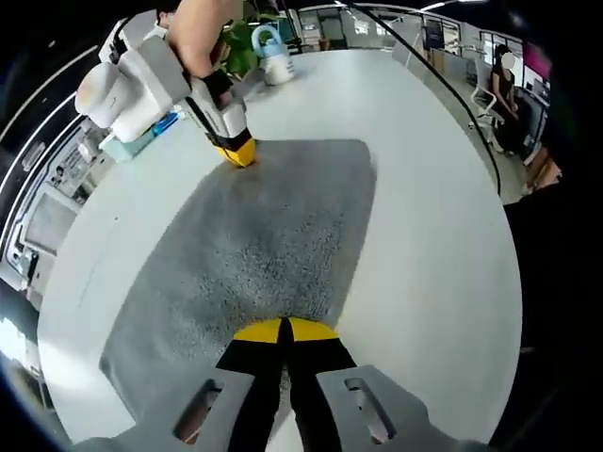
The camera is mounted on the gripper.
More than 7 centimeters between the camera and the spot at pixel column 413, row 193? Yes.
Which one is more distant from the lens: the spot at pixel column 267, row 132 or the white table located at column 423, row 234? The spot at pixel column 267, row 132.
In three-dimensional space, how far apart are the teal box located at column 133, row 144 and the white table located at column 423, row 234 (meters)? Roughly 0.798 meters.
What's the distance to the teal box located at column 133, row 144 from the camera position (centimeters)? Roughly 48.0 centimeters.
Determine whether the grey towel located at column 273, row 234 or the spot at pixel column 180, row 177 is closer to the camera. The grey towel located at column 273, row 234.
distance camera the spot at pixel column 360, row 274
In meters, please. Roughly 0.132 meters.
